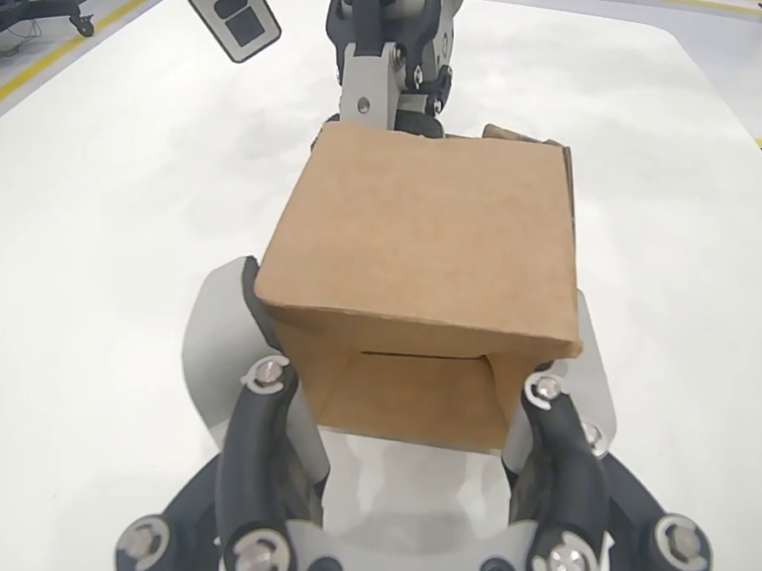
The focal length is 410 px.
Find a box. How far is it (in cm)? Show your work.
Pixel: (417, 282)
Edge pixels: (256, 281), (575, 292)
Apparent span = √((575 - 256)² + (292 - 281)²) = 319 px
True span ≈ 8.0 cm
Depth = focal length × true span / apparent span = 410 × 8.0 / 319 = 10.3 cm
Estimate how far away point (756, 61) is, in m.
1.851
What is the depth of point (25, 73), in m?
1.620
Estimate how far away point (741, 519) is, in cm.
14.7
